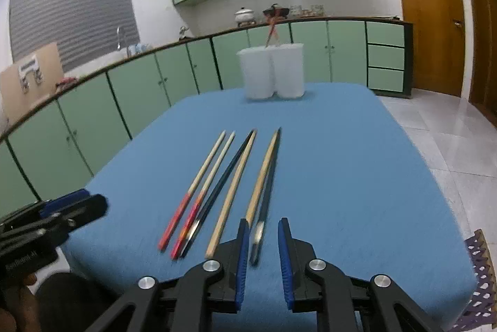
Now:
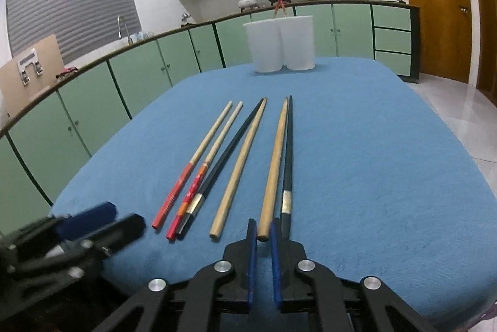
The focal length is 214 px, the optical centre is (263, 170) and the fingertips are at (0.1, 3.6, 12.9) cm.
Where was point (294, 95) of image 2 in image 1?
[283, 126]
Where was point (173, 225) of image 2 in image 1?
[175, 247]
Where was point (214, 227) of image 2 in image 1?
[209, 250]
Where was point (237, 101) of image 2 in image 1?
[230, 132]
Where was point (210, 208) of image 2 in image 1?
[205, 233]
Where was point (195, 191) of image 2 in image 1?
[194, 218]
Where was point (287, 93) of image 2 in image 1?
[276, 124]
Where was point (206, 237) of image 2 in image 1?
[203, 258]
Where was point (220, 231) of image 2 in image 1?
[214, 254]
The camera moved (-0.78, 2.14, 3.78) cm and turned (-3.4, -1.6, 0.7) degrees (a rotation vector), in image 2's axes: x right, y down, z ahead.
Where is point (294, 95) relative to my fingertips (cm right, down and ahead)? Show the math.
In image 1: (283, 126)
Lens distortion: too large to triangulate
Depth by eye ≈ 32.2 cm
Right of the camera ≈ 5.0 cm
Down from the camera ≈ -11.7 cm
Offset = (right, down, depth) - fingertips = (5.0, -11.7, 32.2) - (0.1, 3.6, 12.9) = (4.9, -15.3, 19.3) cm
If I closed now, would that point be between the fingertips? no
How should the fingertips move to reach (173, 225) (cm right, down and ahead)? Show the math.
In image 1: (175, 247)
Lens distortion: too large to triangulate
Depth by eye ≈ 15.8 cm
Right of the camera ≈ -7.3 cm
Down from the camera ≈ 4.4 cm
Offset = (right, down, depth) - fingertips = (-7.3, 4.4, 15.8) - (0.1, 3.6, 12.9) = (-7.4, 0.8, 2.9) cm
If I closed now, would that point be between the fingertips? no
